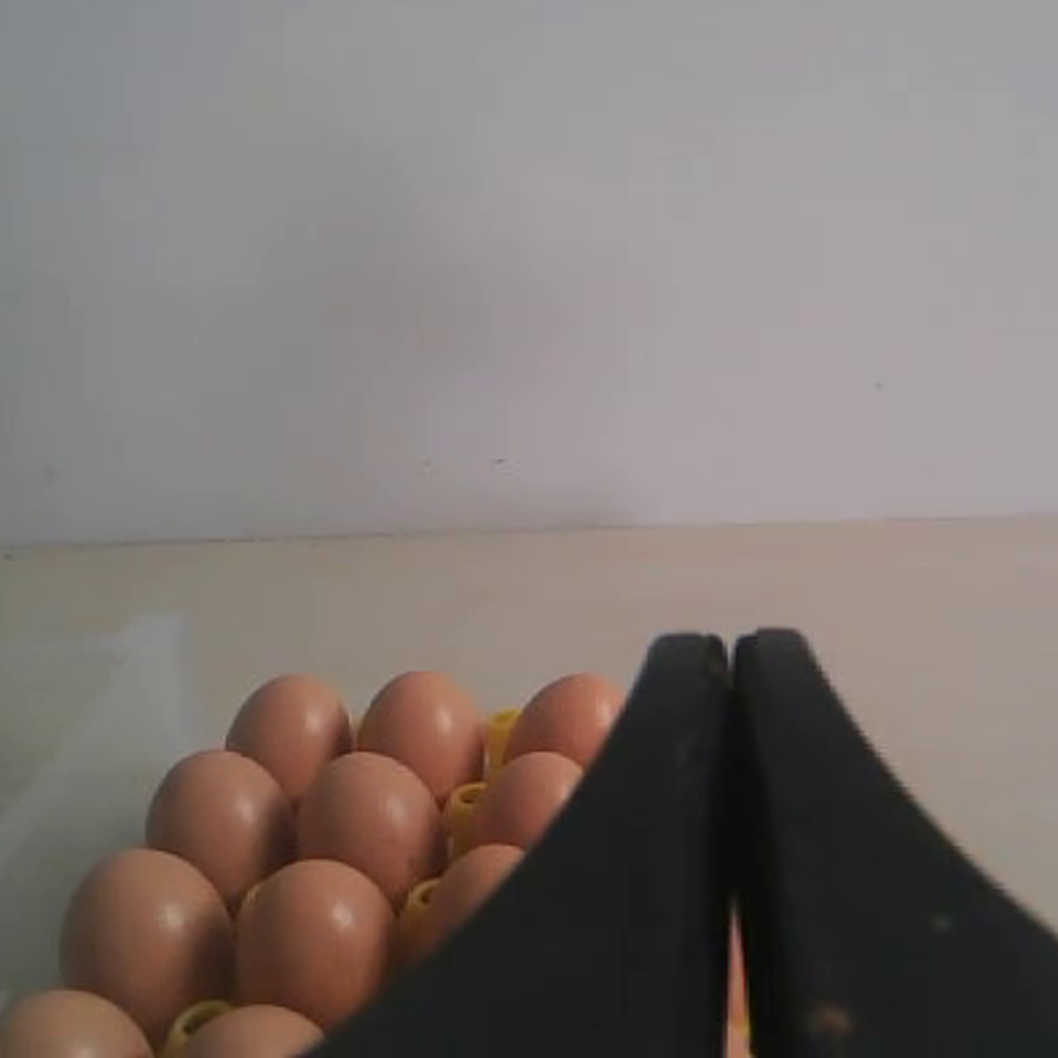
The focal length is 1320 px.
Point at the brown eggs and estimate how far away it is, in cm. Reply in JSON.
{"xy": [315, 938], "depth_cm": 34.3}
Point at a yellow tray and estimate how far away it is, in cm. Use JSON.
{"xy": [468, 812], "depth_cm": 42.0}
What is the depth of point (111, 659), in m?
0.491
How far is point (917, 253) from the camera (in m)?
0.676
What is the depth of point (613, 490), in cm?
72.6
